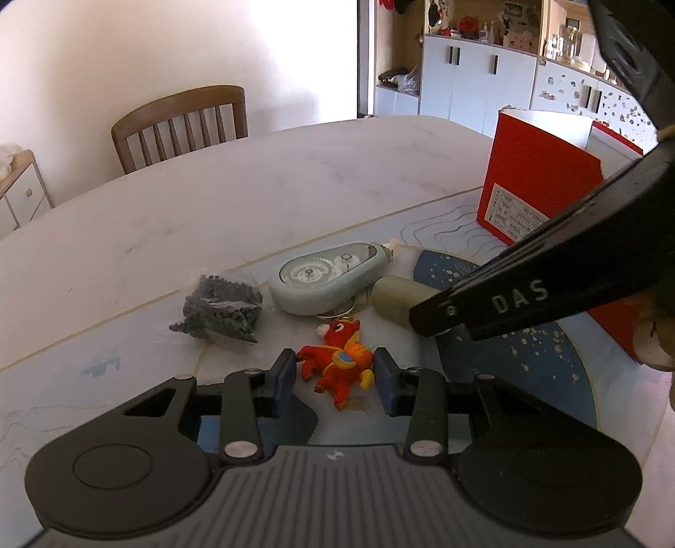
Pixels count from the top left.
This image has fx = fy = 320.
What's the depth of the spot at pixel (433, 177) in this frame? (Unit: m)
~0.340 metres.
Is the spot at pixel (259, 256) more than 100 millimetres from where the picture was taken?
Yes.
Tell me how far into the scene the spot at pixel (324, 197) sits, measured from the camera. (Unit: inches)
~12.0 inches.
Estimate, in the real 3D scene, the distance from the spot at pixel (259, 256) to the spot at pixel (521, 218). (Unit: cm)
~21.5 centimetres.
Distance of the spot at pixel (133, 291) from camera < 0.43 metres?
Yes.
